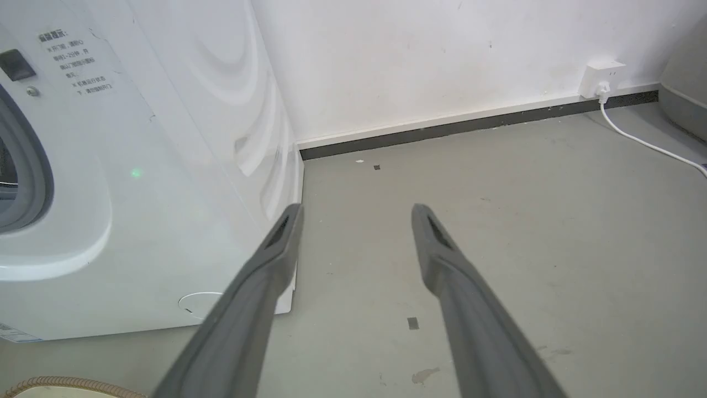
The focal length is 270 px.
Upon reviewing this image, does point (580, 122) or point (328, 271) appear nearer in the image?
point (328, 271)

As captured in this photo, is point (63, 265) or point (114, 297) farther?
point (114, 297)

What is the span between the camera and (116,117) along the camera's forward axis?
21.9 cm

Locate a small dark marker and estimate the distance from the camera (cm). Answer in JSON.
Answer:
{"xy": [412, 323], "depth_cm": 47.4}

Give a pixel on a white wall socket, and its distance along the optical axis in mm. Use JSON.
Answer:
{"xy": [602, 78], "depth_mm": 719}

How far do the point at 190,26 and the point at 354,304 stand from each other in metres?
0.49

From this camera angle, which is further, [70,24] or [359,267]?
[359,267]

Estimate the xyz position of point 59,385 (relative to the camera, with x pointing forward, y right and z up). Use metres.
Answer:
(0.339, -0.394, -0.254)

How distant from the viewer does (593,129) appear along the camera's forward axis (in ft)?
2.48

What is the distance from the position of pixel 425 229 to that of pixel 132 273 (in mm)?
437

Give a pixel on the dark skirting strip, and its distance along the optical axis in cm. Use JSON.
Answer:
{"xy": [470, 124], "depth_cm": 81.0}

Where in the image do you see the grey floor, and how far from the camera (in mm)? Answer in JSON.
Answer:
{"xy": [553, 249], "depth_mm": 528}

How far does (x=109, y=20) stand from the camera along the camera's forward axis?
18.7 centimetres

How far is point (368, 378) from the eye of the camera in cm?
42.4

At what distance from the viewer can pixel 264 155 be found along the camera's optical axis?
0.49m

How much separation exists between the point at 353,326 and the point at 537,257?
1.242 ft

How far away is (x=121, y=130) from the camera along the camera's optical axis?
227mm

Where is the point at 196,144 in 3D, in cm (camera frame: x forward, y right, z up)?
(27.8, -16.0, 5.4)

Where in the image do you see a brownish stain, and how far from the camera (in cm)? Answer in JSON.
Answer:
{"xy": [422, 376], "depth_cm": 41.5}

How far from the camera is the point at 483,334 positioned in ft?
0.21

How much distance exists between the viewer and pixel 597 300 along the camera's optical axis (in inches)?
17.55

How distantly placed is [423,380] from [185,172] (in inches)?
17.10

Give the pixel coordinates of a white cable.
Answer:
(645, 145)
